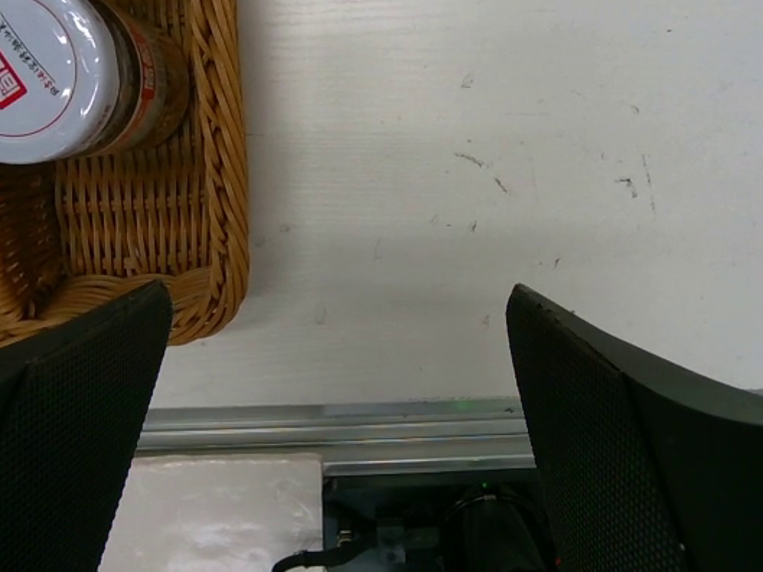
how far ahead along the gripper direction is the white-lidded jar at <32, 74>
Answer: 6.5 cm
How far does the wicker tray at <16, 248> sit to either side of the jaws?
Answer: Left by 14.7 cm
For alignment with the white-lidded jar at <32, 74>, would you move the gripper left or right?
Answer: Left
